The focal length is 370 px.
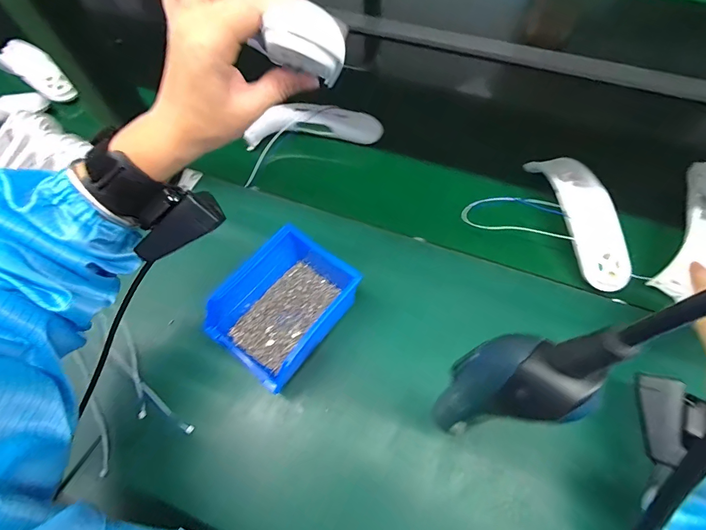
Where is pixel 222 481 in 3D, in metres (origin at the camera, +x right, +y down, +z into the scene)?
(-0.129, 0.213, 0.363)

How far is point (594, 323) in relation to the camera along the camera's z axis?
0.444m

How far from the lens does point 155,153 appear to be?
0.828 ft

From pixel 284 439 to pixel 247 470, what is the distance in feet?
0.146

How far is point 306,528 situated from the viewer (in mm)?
343

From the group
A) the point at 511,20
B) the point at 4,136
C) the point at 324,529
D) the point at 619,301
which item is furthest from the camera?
the point at 511,20

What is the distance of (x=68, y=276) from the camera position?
273 mm

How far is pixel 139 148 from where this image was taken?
0.254 meters

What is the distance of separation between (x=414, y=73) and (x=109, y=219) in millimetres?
1136

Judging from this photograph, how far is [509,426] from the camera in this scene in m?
0.352

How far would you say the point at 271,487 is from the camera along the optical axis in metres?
0.356

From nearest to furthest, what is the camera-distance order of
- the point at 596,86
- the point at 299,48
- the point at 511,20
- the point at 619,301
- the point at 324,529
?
the point at 299,48 < the point at 324,529 < the point at 619,301 < the point at 596,86 < the point at 511,20

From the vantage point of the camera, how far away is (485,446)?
0.353 metres

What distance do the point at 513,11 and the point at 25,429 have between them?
4.939 feet

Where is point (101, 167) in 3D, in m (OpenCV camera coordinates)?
(-0.170, -0.066, 0.249)

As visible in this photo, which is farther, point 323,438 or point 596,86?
point 596,86

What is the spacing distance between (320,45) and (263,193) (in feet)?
1.080

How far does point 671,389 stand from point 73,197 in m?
0.483

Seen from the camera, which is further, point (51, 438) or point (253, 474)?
point (253, 474)

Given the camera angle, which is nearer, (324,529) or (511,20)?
(324,529)

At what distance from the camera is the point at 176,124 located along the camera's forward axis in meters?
0.247

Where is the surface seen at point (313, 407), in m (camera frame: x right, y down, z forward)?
(-0.042, 0.148, 0.382)

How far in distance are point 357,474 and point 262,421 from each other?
0.109 meters
